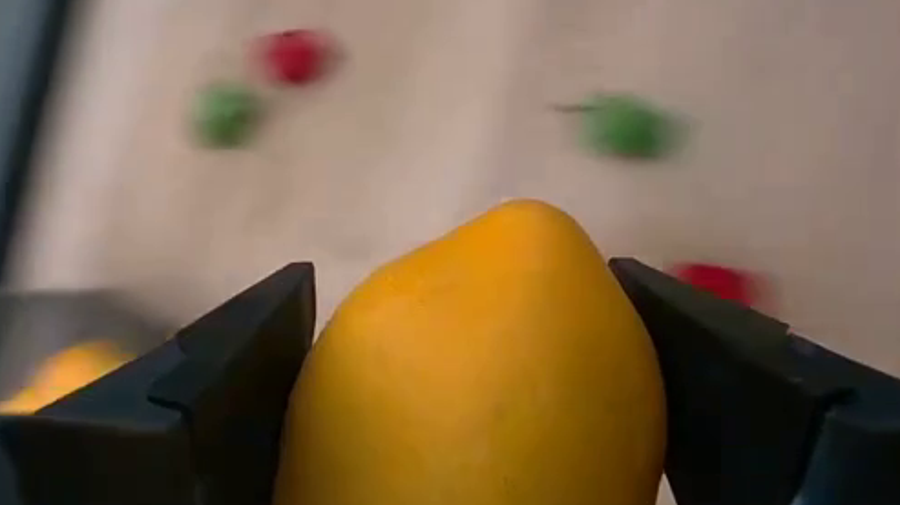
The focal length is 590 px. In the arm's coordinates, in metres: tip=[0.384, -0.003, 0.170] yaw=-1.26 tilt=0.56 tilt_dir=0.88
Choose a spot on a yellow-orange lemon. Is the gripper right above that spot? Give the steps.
Yellow-orange lemon: pixel (482, 363)
Spot straight below the gripper: (459, 299)
Offset right in the picture ≈ 0.012 m
Offset up in the picture ≈ -0.005 m
Picture right, in the arm's axes = (cos(yaw), sin(yaw)) = (cos(-1.26), sin(-1.26)) = (0.306, -0.952)
Picture up, in the arm's axes = (-sin(yaw), cos(yaw)) = (0.952, 0.306)
Move = offset right × picture right + offset up × picture up = 0.012 × (0.306, -0.952) + (-0.005) × (0.952, 0.306) = (-0.001, -0.013) m
Target = tip + move = (0.384, -0.003) + (-0.001, -0.013) = (0.383, -0.016) m
Length of the move = √((-0.001)² + (-0.013)²) = 0.013 m
Lined up (within 0.02 m)? 0.013 < 0.02, so yes
